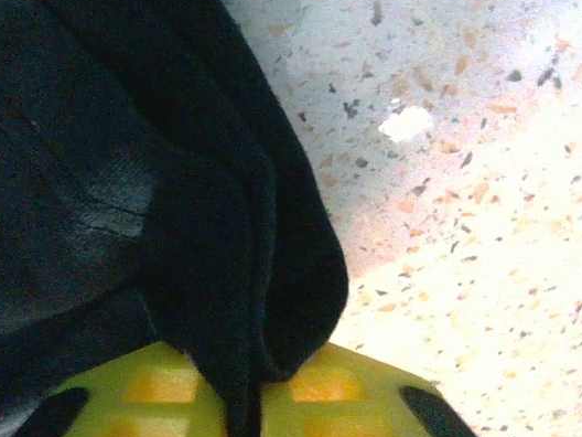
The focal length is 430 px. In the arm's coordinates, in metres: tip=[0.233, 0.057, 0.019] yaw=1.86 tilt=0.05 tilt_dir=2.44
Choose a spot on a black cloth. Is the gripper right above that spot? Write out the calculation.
Black cloth: pixel (93, 149)
Spot straight below the gripper: (240, 316)
Error right in the picture ≈ -0.026 m
Error up in the picture ≈ 0.043 m
Picture right, in the arm's axes = (cos(yaw), sin(yaw)) = (cos(1.86), sin(1.86)) = (-0.285, 0.958)
Picture up, in the arm's axes = (-sin(yaw), cos(yaw)) = (-0.958, -0.285)
Move = error right · picture right + error up · picture up = -0.026 · (-0.285, 0.958) + 0.043 · (-0.958, -0.285) = (-0.034, -0.037) m
New position = tip + move = (0.233, 0.057) + (-0.034, -0.037) = (0.199, 0.020) m
Length of the move = √((-0.034)² + (-0.037)²) = 0.050 m
Lined up (within 0.02 m)? 0.050 ≥ 0.02, so no
